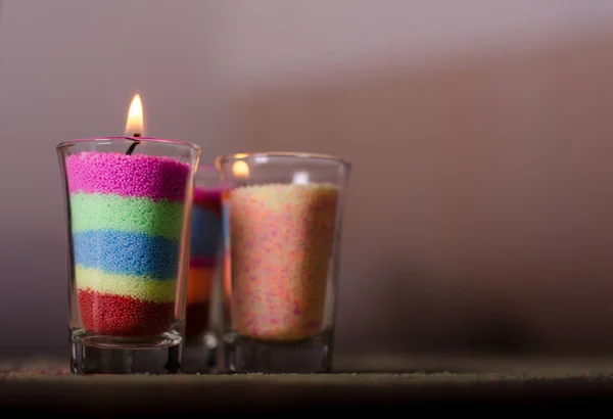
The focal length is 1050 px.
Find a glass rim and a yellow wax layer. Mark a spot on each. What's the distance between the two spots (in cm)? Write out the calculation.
Glass rim: pixel (128, 139), depth ≈ 34.7 cm
Yellow wax layer: pixel (126, 285), depth ≈ 34.5 cm
Gap across the image ≈ 4.8 cm
Depth gap = 34.7 - 34.5 = 0.2 cm
Distance = sqrt(gap across the image^2 + depth gap^2) = sqrt(4.8^2 + 0.2^2) = 4.8 cm
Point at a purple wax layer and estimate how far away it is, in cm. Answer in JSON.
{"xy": [127, 175], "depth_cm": 34.4}
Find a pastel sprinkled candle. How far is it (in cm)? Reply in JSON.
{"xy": [127, 248], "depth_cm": 34.4}
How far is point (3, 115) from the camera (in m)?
0.49
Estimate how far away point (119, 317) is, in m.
0.34
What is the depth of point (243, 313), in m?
0.39
